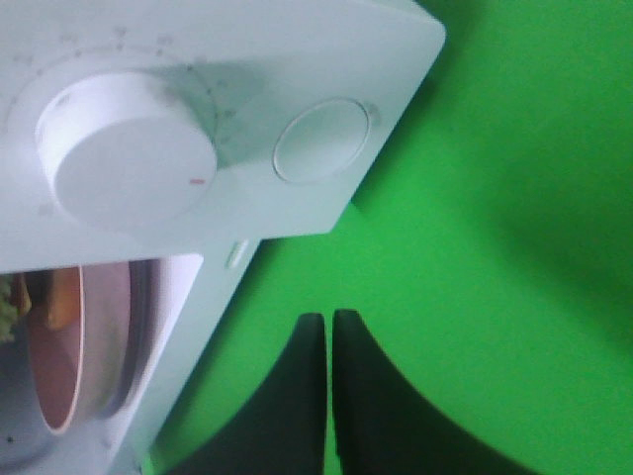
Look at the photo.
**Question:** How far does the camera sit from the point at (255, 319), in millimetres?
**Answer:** It's 272 millimetres away.

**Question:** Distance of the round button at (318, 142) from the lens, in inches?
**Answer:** Around 5.9 inches.

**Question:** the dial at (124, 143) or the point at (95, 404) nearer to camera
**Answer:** the dial at (124, 143)

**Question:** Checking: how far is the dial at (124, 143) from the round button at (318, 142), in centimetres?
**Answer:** It comes to 6.3 centimetres.

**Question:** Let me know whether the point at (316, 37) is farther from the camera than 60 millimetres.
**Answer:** yes

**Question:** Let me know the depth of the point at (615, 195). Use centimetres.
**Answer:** Depth: 13.1 centimetres.

